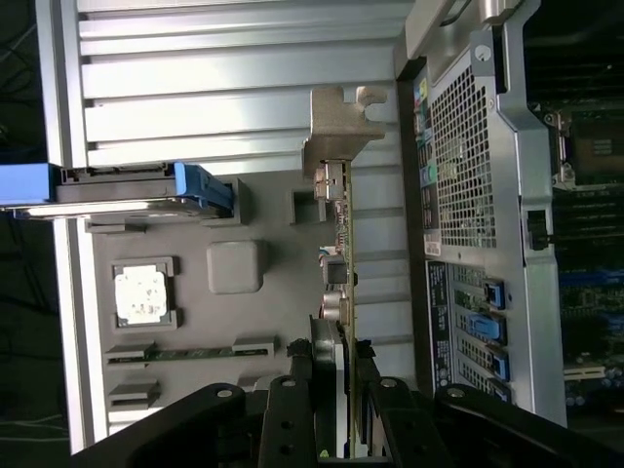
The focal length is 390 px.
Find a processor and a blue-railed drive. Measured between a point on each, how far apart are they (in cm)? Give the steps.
Processor: at (142, 295), depth ~ 33.3 cm
Blue-railed drive: at (128, 186), depth ~ 19.9 cm
Offset in the image plane ~ 9.3 cm
Depth offset = 33.3 - 19.9 = 13.4 cm
Distance = sqrt(offset in the image plane**2 + depth offset**2) = sqrt(9.3**2 + 13.4**2) = 16.3 cm
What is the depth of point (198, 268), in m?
0.35
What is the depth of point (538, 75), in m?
0.34
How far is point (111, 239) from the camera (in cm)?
34.9
